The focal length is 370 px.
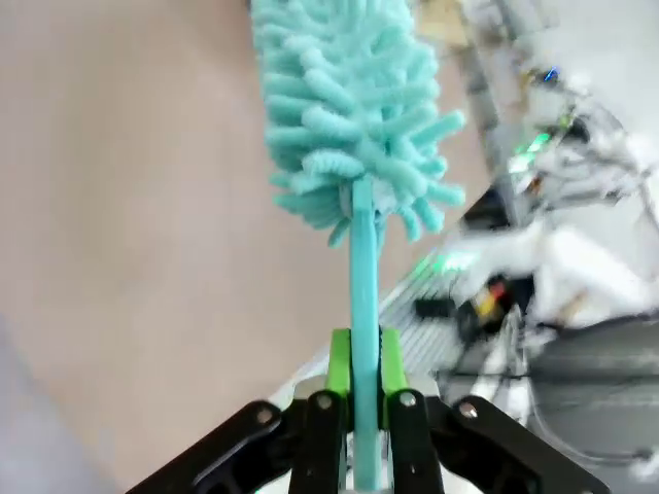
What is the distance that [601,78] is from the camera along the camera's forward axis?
2380mm

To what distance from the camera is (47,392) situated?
0.788 ft

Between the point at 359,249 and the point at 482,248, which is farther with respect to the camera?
the point at 482,248

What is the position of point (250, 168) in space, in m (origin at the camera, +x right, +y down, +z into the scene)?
(-0.094, -0.100, 0.429)

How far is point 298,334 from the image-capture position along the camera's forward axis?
0.46 metres

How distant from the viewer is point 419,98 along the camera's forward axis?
0.13 meters

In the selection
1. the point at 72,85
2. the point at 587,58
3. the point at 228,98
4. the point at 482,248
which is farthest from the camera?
the point at 587,58

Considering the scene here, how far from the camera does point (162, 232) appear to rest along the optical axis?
0.34m

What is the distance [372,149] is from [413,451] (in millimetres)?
96

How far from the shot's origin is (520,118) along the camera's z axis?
1.97 m

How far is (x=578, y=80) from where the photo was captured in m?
2.54

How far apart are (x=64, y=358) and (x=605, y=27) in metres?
3.79

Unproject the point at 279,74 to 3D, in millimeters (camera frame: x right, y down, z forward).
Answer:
(-19, -68, 131)

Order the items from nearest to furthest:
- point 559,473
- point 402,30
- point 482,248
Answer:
point 559,473, point 402,30, point 482,248

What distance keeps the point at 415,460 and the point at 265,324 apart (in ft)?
1.19

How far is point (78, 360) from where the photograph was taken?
0.27 metres

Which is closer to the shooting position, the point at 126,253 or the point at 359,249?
the point at 359,249

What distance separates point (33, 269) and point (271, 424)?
11.10 inches

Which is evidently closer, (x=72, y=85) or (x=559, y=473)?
(x=559, y=473)

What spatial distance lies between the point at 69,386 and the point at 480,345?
3.875 feet

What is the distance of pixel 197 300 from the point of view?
14.36 inches

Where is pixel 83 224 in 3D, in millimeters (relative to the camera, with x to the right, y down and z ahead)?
(-220, -25, 282)

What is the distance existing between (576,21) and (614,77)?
597 millimetres
